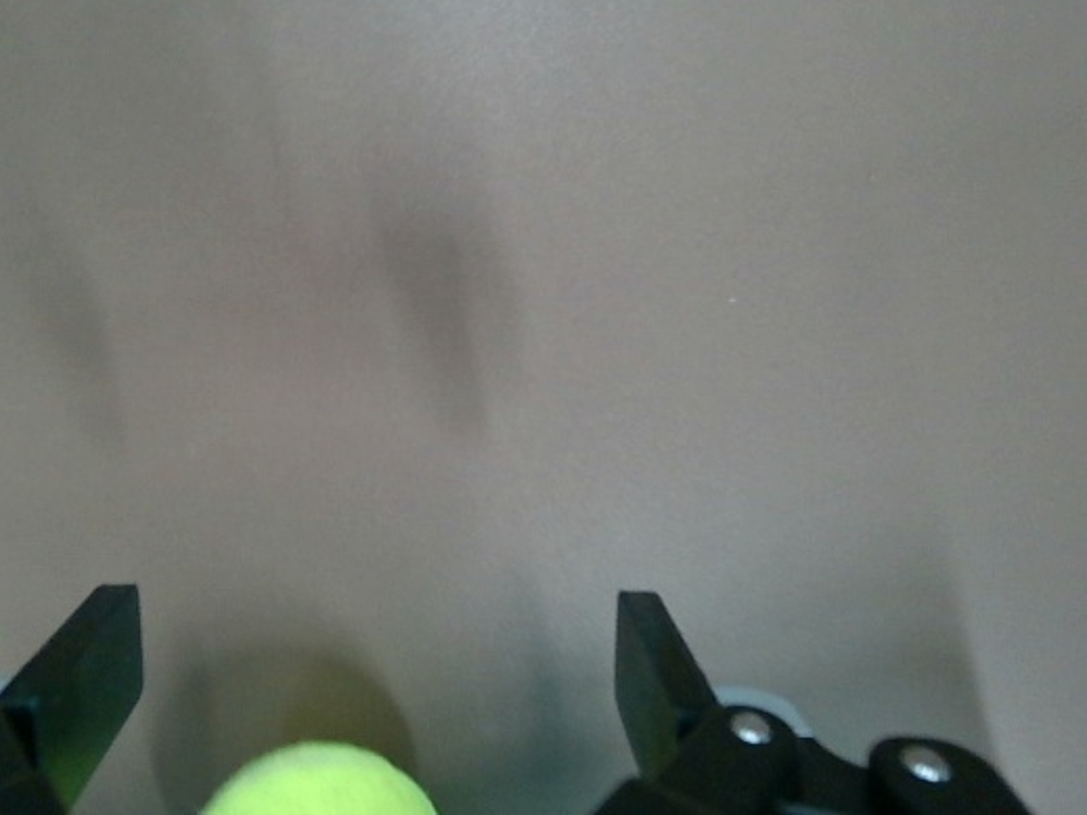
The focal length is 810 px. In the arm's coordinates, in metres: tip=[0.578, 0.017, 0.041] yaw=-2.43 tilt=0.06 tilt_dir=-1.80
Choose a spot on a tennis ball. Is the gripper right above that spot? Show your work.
Tennis ball: pixel (319, 784)
Spot straight below the gripper: (386, 527)
Error right in the picture ≈ -0.018 m
Error up in the picture ≈ -0.059 m
Picture right, in the arm's axes = (cos(yaw), sin(yaw)) = (cos(-2.43), sin(-2.43)) = (-0.757, -0.653)
Picture up, in the arm's axes = (-sin(yaw), cos(yaw)) = (0.653, -0.757)
Move = error right · picture right + error up · picture up = -0.018 · (-0.757, -0.653) + (-0.059) · (0.653, -0.757) = (-0.025, 0.056) m
Goal = tip + move = (0.578, 0.017) + (-0.025, 0.056) = (0.553, 0.073) m
Length of the move = √((-0.025)² + 0.056²) = 0.061 m
Lined up (within 0.02 m)? 0.061 ≥ 0.02, so no
